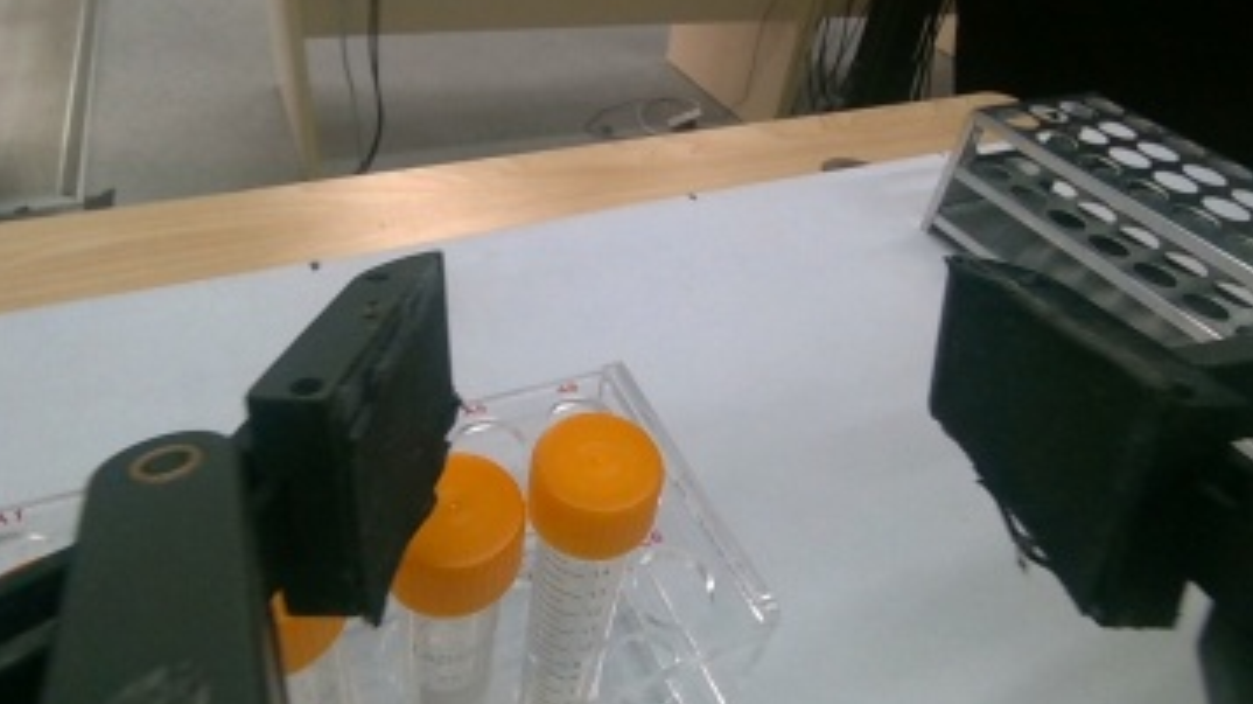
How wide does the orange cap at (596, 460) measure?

2.0 cm

